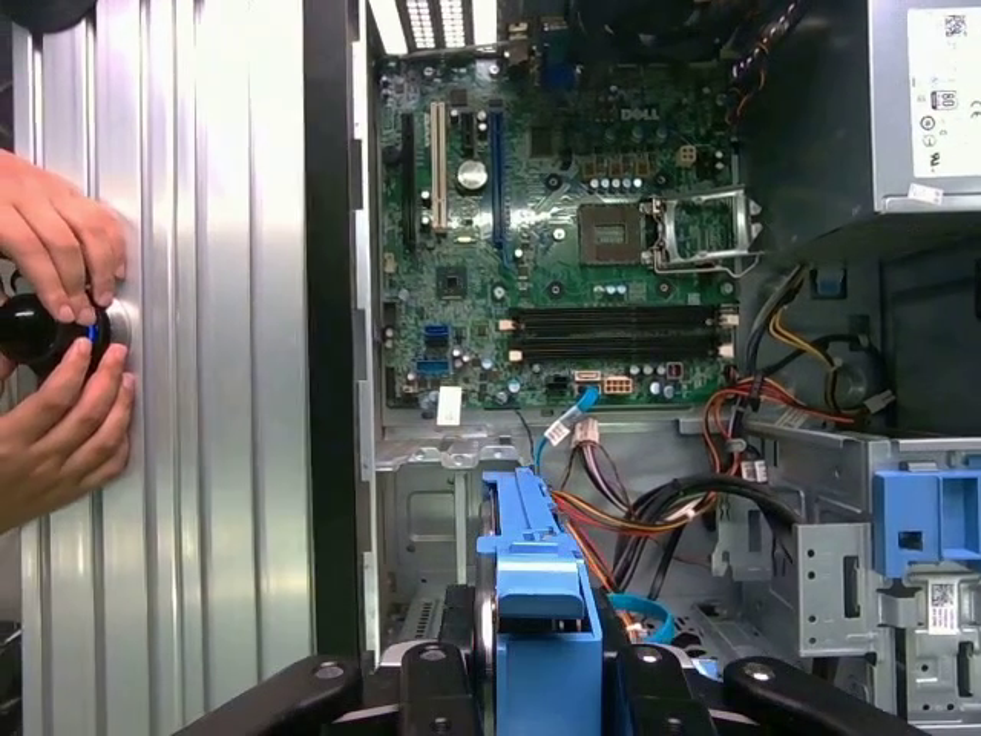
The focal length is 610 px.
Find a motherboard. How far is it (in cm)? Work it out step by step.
Pixel: (526, 290)
Endpoints: (556, 71), (560, 405)
Size in the image = √((560 − 556)² + (405 − 71)²) = 334 px
True size ≈ 23.0 cm
Distance from the camera = focal length × true size / size in the image = 610 × 23.0 / 334 = 42.0 cm
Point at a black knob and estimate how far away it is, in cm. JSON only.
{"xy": [36, 341], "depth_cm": 38.8}
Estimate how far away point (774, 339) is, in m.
0.43
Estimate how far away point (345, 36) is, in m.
0.27
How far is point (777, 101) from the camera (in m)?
0.37
